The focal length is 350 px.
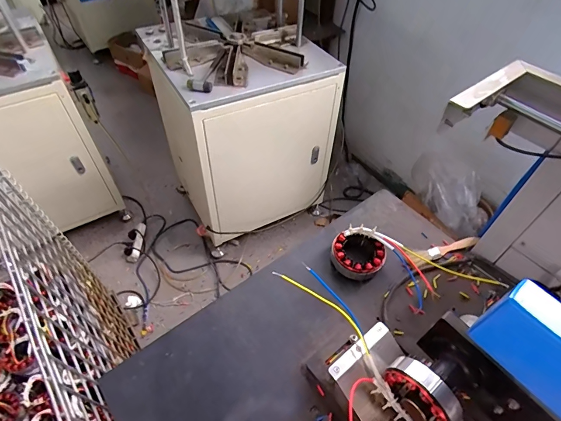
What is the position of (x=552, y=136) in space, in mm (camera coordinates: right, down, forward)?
(341, -92, 436)

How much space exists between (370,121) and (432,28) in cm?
49.8

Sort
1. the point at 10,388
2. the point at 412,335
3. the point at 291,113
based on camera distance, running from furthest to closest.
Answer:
the point at 291,113, the point at 10,388, the point at 412,335

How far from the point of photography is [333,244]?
587mm

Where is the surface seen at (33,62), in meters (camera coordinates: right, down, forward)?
(-0.833, -0.500, 1.173)

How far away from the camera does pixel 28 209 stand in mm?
878

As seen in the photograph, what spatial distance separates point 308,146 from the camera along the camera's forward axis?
1.321m

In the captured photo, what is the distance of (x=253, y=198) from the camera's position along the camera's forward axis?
140.8cm

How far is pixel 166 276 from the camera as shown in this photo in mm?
1453

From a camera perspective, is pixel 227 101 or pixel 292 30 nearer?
pixel 227 101

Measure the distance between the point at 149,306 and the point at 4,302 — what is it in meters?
0.501

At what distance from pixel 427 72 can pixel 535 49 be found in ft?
1.722

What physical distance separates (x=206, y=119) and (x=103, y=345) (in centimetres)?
65.6

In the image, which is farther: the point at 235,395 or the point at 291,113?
the point at 291,113

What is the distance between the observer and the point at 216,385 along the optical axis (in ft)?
1.561

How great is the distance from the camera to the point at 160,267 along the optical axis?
4.881ft

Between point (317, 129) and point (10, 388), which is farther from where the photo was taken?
point (317, 129)

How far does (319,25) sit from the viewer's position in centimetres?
150.3

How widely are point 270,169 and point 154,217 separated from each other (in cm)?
67.0

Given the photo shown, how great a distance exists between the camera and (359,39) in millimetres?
1644

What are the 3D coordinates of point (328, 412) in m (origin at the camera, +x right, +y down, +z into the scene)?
(0.063, 0.266, 0.456)

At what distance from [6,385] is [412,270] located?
0.984m

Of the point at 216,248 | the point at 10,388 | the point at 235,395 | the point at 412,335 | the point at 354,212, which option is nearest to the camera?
the point at 235,395
